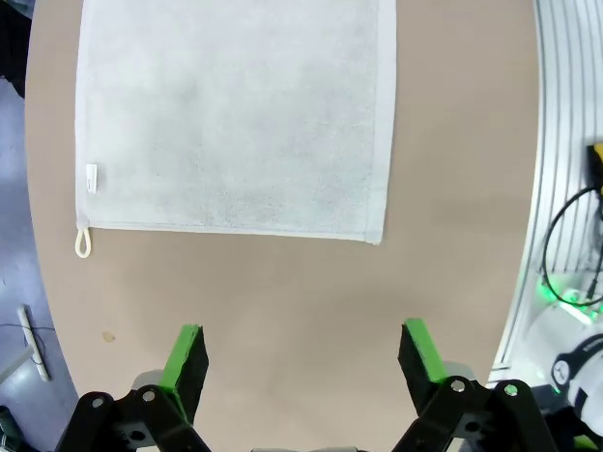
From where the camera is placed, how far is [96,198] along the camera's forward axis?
0.348m

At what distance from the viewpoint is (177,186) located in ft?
1.119

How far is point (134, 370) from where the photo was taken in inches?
15.99

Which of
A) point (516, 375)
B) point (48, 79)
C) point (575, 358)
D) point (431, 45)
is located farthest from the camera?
point (516, 375)

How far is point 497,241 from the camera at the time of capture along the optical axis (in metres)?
0.337

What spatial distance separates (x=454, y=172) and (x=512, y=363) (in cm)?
43.9

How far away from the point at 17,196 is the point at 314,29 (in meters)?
1.715

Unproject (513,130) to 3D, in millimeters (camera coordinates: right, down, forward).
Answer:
(219, -99, 307)

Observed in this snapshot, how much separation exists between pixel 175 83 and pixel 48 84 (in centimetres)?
17.9

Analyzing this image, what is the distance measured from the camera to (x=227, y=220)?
0.347m

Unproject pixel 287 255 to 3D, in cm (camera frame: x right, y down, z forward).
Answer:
(-1.4, 3.0, 35.3)

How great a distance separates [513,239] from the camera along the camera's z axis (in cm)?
33.5

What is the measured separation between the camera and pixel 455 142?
0.316 meters

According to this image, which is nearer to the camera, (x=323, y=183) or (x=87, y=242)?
(x=323, y=183)

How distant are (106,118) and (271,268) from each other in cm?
24.2

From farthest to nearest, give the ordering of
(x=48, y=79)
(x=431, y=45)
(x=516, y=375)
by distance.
1. (x=516, y=375)
2. (x=48, y=79)
3. (x=431, y=45)

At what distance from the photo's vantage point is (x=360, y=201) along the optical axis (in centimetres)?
33.5

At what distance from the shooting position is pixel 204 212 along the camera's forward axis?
1.137 ft

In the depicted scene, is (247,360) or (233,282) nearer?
(233,282)

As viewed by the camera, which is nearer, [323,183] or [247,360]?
[323,183]

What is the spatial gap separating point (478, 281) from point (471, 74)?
219 mm

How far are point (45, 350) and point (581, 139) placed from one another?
2.356 meters

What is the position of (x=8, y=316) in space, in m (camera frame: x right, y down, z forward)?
(-1.735, 0.520, 1.499)
